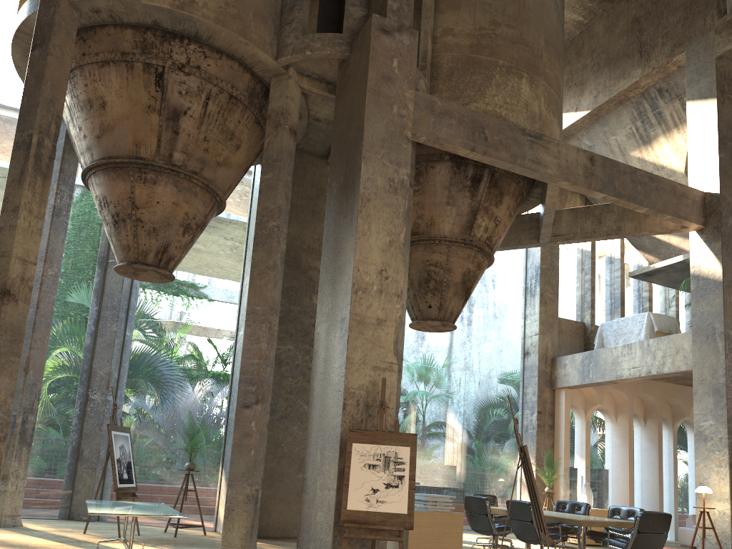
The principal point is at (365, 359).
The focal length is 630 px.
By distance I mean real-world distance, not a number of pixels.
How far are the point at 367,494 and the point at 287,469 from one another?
4.40 meters

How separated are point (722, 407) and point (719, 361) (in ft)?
2.51

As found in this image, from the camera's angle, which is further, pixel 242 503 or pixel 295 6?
pixel 295 6

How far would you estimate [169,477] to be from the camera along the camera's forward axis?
40.0 m

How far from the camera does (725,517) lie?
9.80 m

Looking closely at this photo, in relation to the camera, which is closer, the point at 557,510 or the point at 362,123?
the point at 362,123

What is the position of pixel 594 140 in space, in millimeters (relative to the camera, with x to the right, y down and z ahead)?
(5302, -5083, 14583)

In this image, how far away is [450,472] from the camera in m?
51.4

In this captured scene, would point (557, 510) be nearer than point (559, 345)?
Yes

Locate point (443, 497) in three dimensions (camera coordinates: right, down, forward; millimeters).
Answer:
(3814, 6773, 30896)

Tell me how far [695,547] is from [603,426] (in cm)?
4530

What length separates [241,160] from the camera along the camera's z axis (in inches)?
359

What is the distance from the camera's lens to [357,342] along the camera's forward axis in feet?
22.3

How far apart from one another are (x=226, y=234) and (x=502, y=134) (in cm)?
4127

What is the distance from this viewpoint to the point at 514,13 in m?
9.73

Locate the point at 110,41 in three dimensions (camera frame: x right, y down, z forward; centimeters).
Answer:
(-318, -395, 782)

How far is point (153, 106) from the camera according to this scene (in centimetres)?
803

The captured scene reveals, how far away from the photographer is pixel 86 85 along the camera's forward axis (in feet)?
26.5

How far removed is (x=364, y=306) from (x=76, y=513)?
674 centimetres

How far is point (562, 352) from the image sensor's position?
48.8ft

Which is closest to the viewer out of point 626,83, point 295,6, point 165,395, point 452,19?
point 295,6

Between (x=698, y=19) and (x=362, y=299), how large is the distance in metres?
9.60

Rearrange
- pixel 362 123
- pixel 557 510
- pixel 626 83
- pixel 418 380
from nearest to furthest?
pixel 362 123, pixel 557 510, pixel 626 83, pixel 418 380
